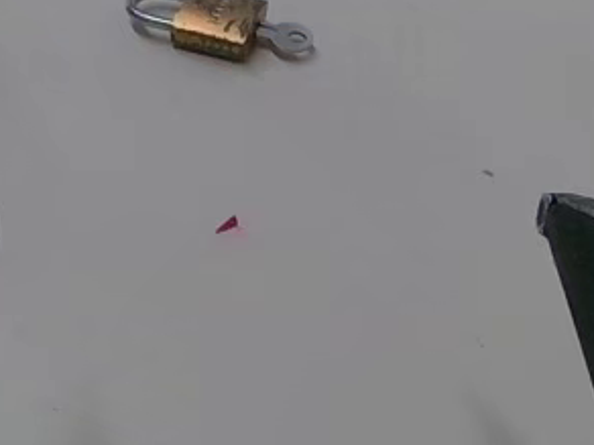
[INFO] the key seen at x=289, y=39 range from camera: 236 millimetres
